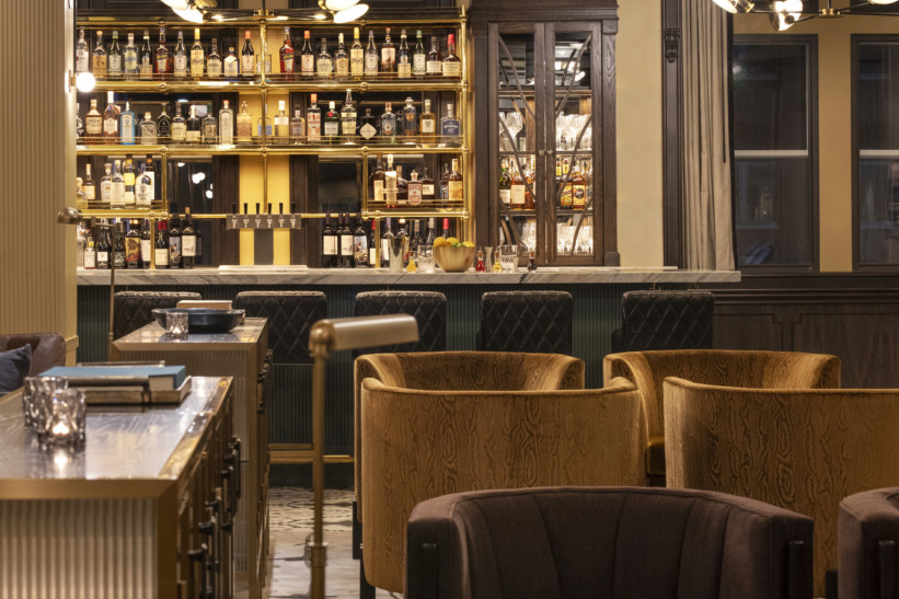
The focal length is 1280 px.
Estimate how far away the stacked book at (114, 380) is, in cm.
266.6
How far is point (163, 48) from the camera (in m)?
8.641
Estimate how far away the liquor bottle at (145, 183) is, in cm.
877.3
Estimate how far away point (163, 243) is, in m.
8.625
